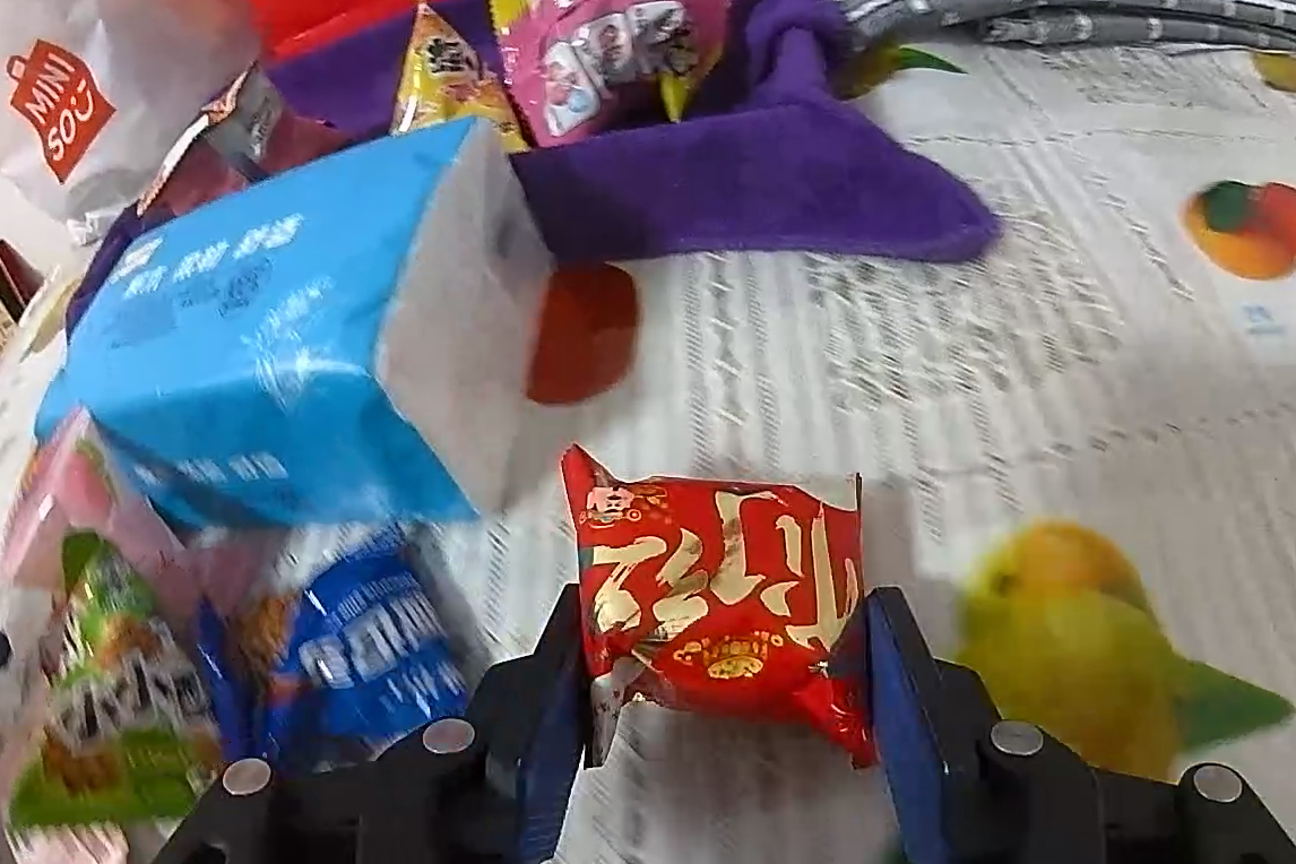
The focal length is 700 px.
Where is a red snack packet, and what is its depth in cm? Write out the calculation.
Pixel: (719, 575)
Opposite edges: (705, 712), (734, 481)
Apparent size = sqrt((734 - 705)**2 + (712 - 481)**2) = 233 px
Real size ~ 3.7 cm
Distance from the camera = focal length * real size / apparent size = 700 * 3.7 / 233 = 11.1 cm
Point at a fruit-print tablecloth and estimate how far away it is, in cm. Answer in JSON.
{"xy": [1114, 360], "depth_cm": 15.2}
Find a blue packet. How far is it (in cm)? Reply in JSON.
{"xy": [357, 654], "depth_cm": 11.8}
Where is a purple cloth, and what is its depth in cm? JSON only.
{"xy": [752, 188], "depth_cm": 17.7}
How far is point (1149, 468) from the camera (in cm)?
13.4
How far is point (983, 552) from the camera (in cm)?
13.1
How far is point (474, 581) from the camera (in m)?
0.145
